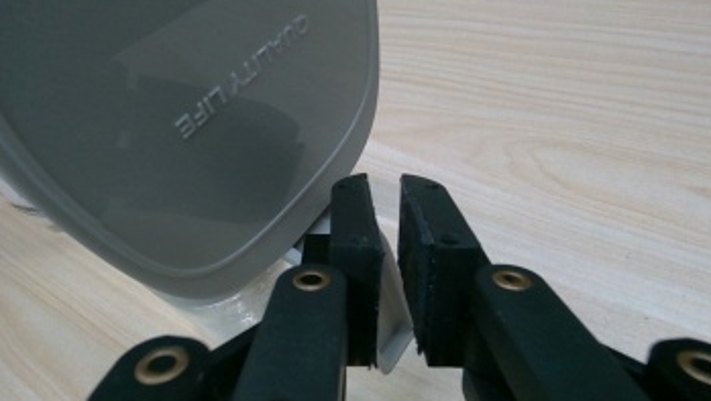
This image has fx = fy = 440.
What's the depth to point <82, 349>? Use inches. 8.3
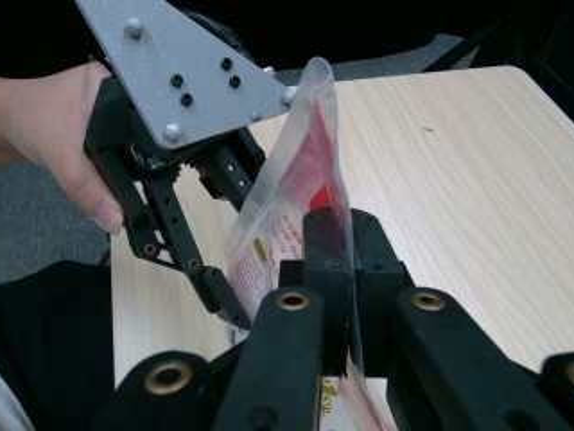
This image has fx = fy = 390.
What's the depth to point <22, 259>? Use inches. 40.2
